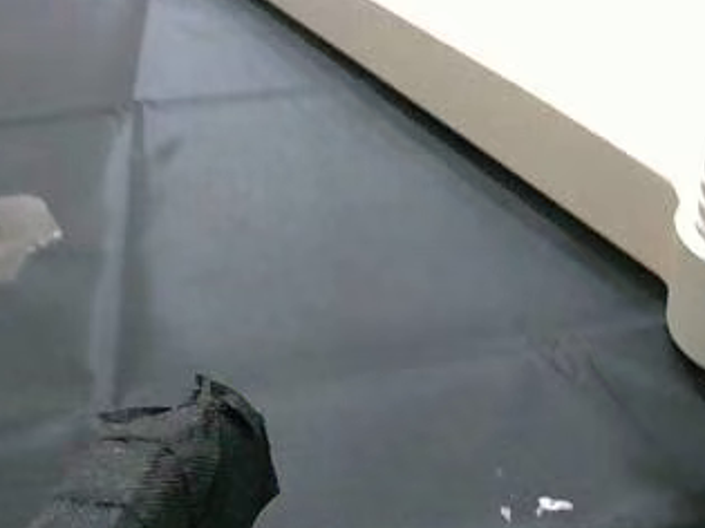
<question>distance camera the point at [690, 283]
Measure in cm. Roughly is fine.</question>
<answer>21 centimeters</answer>
<question>Tell me how much more distant the point at [249, 74] is than the point at [381, 506]. Measure in cm. Roughly is fine.</question>
<answer>23 centimeters</answer>
<question>Say which is nearer to the lens: the point at [536, 213] or the point at [175, 48].</question>
<answer>The point at [536, 213]</answer>
<question>In this image, is the point at [665, 421] over 50 centimeters away from the camera? Reply YES or NO.</question>
<answer>NO</answer>
